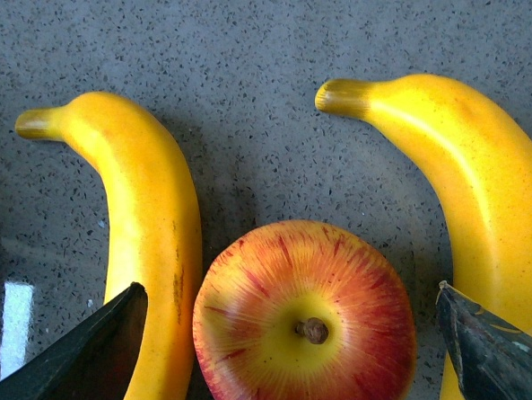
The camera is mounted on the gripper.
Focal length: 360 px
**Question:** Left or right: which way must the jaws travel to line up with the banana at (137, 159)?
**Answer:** left

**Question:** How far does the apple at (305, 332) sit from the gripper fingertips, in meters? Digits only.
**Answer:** 0.013

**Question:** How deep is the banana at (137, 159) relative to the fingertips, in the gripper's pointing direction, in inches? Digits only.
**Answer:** 2.5

